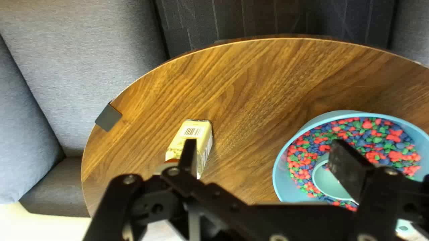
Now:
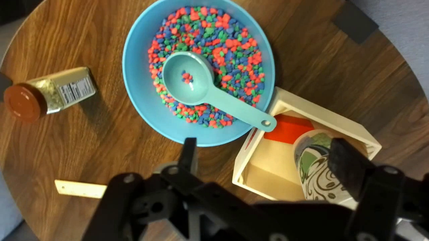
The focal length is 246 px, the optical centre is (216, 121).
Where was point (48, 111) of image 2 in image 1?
hidden
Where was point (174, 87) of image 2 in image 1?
[317, 177]
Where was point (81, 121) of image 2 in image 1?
hidden
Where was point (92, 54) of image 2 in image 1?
[220, 111]
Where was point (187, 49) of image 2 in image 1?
hidden
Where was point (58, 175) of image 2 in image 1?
hidden
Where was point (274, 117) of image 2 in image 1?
hidden
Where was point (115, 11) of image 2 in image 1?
[262, 81]
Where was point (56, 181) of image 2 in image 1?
hidden
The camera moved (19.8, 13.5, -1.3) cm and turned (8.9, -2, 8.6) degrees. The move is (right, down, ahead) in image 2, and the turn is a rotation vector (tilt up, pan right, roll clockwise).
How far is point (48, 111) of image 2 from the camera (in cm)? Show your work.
Match in image 1: hidden, so can't triangulate
Depth ≈ 29.4 cm
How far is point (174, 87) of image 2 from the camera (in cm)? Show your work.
Match in image 1: (317, 177)
Lens distortion: small
Without the rotation = (317, 177) rotated by (-8.9, 2, -8.6) degrees = (343, 202)
Disparity in x = 343 - 174 = 169 px
Pixels from centre = 343 - 216 = 127 px
Depth = (focal length × move right - pixels from centre × move ahead) / disparity = (246 × 19.8 - 127 × (-1.3)) / 169 = (4870.8 - (-165.1)) / 169 = 5035.9 / 169 = 29.8 cm
